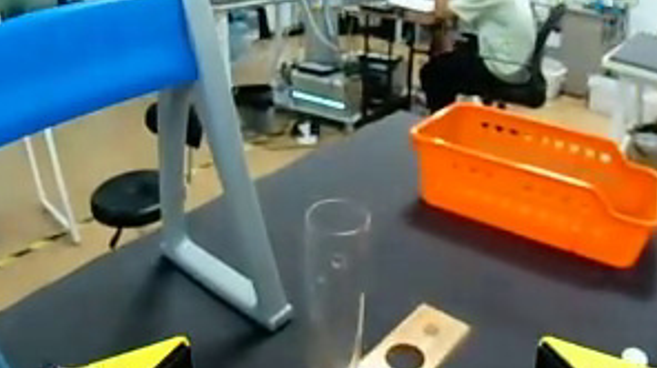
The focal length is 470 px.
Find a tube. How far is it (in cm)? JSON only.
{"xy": [338, 295], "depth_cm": 14.7}
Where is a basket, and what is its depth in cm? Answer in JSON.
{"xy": [527, 187], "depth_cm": 46.0}
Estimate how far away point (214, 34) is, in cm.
30.6
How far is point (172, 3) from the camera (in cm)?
28.7
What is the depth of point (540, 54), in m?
2.275
